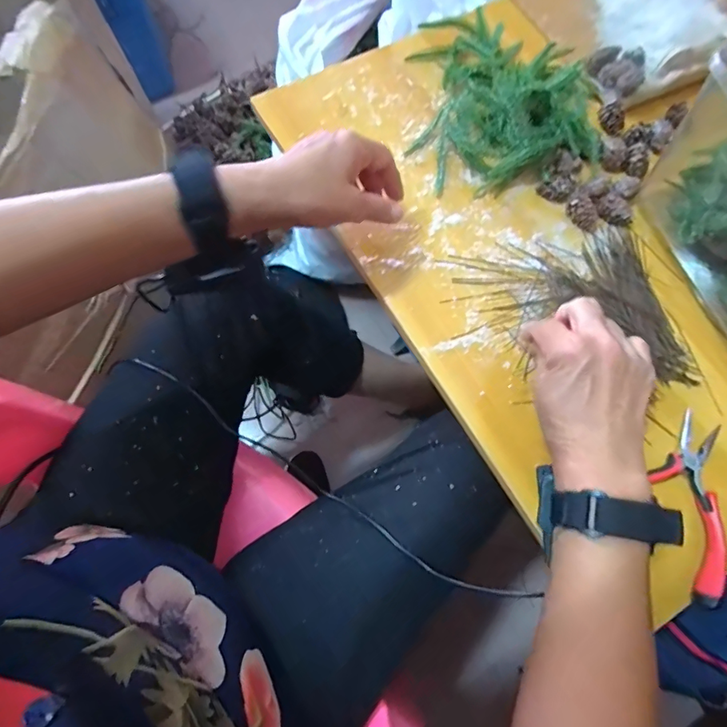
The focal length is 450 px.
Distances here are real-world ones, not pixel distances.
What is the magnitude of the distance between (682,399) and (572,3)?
487mm

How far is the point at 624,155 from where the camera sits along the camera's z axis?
0.445 metres

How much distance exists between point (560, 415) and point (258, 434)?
680 millimetres

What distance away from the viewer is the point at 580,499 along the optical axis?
0.267 metres

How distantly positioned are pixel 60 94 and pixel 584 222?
2.019ft

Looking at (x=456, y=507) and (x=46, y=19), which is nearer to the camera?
(x=456, y=507)

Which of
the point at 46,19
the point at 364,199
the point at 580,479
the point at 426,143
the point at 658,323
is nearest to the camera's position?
the point at 580,479

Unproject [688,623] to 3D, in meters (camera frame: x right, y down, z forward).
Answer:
(0.461, 0.369, 0.638)

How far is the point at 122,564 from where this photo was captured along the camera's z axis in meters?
0.345

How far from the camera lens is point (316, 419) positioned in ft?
2.923

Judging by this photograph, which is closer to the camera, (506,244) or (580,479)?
(580,479)

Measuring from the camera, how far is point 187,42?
4.038ft

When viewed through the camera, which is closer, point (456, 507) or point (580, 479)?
point (580, 479)

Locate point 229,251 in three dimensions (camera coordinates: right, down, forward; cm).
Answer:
(-9.5, -8.0, 31.9)

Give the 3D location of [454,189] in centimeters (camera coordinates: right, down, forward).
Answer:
(9.1, -17.4, 44.8)

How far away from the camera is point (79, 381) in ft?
2.005

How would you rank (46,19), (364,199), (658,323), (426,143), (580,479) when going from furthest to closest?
1. (46,19)
2. (426,143)
3. (658,323)
4. (364,199)
5. (580,479)

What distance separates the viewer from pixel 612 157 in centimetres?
44.6

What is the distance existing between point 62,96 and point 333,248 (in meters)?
0.431

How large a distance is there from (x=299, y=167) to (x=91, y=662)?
324 mm

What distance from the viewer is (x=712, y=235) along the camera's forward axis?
38.4 centimetres

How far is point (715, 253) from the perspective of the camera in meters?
0.394

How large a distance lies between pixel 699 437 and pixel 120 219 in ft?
1.486
